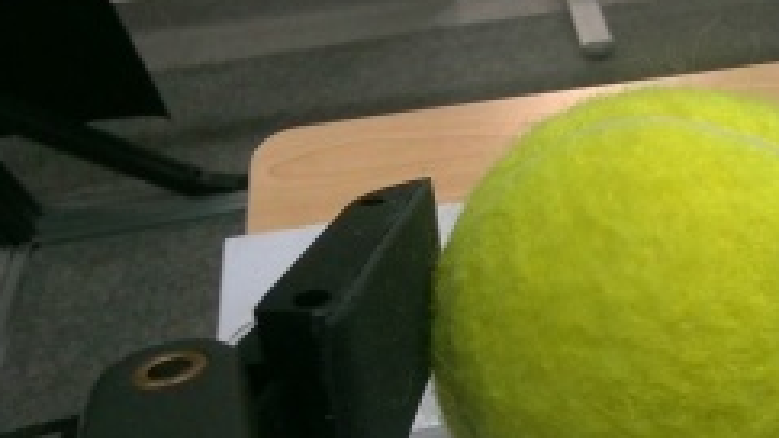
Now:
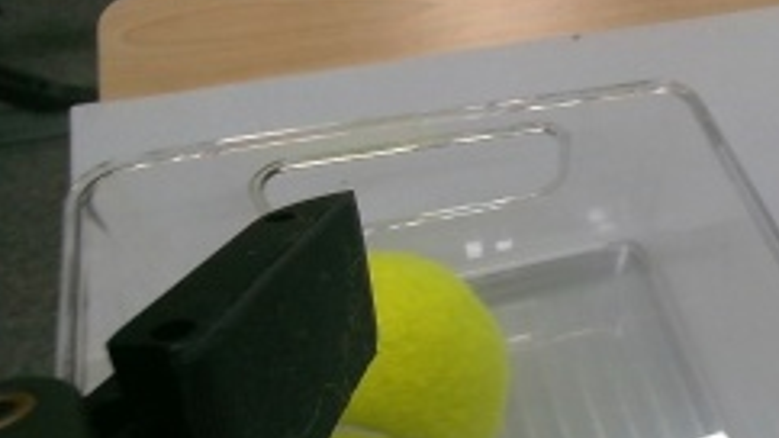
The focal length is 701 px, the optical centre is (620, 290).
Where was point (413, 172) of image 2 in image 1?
hidden
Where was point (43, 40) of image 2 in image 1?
[200, 133]
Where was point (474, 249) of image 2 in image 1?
hidden
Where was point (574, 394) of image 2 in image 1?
out of view
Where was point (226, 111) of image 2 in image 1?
hidden
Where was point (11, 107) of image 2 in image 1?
[169, 191]
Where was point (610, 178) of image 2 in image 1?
hidden
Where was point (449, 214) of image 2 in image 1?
hidden
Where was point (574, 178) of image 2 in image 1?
hidden
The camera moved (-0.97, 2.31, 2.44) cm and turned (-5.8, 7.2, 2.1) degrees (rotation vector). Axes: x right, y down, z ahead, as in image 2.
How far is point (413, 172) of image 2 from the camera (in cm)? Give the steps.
Match in image 1: hidden, so can't triangulate
Estimated depth: about 26.7 cm
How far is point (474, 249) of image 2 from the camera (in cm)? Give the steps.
Match in image 1: hidden, so can't triangulate
Estimated depth: about 25.1 cm
